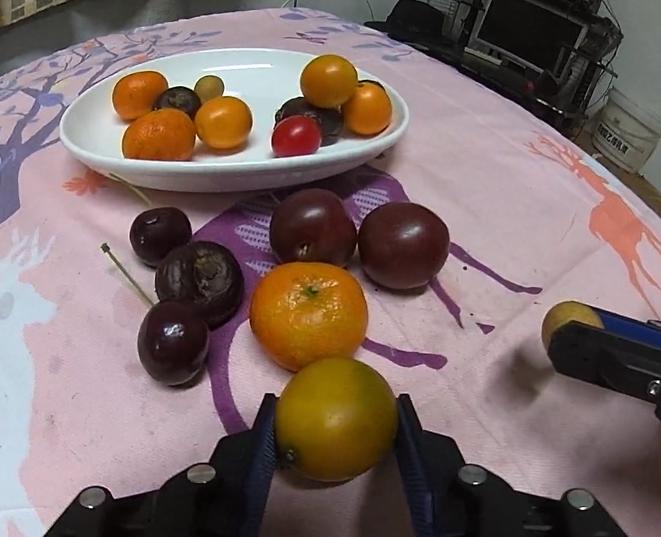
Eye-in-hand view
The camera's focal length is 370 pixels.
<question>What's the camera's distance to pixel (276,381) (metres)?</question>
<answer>0.132</answer>
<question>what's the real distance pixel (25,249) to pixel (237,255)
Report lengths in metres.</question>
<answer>0.127</answer>
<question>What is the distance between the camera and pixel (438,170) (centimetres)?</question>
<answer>25.7</answer>
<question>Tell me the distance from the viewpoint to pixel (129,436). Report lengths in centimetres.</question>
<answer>10.6</answer>
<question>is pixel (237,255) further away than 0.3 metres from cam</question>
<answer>Nope</answer>
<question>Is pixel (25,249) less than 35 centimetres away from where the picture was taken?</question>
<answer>Yep</answer>
